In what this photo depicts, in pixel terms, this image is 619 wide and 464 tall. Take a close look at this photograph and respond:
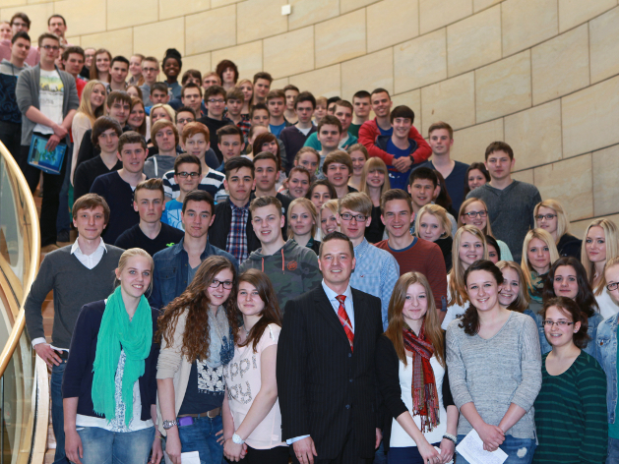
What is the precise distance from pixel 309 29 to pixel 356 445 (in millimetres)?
9066

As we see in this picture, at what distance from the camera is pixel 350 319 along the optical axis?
3767 millimetres

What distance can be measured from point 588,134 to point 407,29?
367 centimetres

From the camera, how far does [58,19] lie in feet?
35.1

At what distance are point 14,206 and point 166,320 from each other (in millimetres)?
3097

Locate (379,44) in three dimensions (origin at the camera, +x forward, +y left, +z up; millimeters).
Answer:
(10480, -1010, 2710)

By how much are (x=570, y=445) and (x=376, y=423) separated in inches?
38.0

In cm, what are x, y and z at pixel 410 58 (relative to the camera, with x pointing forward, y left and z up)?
(1001, -140, 240)

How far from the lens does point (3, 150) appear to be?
639cm

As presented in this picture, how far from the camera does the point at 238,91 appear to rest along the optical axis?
27.7 ft

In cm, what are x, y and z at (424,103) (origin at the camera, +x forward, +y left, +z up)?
(981, -156, 174)

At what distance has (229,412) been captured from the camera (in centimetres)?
374

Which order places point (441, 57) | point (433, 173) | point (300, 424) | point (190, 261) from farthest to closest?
point (441, 57) > point (433, 173) > point (190, 261) > point (300, 424)

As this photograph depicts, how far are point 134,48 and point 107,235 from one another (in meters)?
8.90

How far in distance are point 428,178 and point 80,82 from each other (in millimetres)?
4577

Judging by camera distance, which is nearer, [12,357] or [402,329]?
[402,329]

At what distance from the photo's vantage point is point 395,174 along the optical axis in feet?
24.0

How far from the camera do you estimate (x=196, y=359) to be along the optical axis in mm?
3751

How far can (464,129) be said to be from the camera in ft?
30.1

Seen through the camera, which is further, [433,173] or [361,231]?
[433,173]

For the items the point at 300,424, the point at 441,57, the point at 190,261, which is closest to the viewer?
the point at 300,424

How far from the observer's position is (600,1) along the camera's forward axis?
727cm
